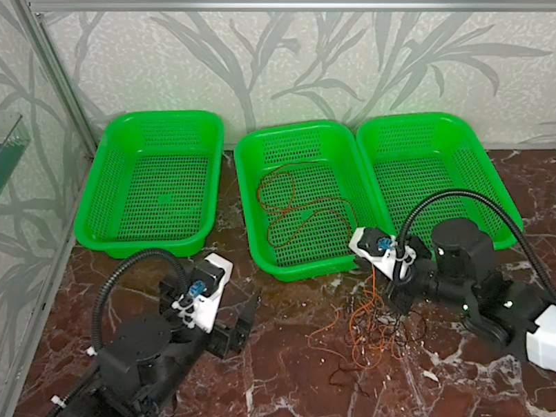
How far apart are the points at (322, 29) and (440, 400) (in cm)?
73.5
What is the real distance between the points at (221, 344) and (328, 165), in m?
0.632
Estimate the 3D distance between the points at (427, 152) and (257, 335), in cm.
58.7
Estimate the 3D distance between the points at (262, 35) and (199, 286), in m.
0.646
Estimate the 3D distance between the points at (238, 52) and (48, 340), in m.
0.671
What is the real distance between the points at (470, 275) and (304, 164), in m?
0.644
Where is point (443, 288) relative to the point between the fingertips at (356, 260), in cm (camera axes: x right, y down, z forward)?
10.2, 2.0, -12.6
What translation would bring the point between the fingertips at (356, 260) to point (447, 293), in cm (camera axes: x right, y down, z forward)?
10.6, 2.5, -13.0
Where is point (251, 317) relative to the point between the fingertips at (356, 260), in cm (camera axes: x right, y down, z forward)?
-14.6, 5.3, -14.0
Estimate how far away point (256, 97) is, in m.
1.173
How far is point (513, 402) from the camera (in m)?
0.859
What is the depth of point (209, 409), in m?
0.850
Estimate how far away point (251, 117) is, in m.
1.213
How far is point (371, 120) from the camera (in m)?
1.210
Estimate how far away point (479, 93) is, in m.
1.169
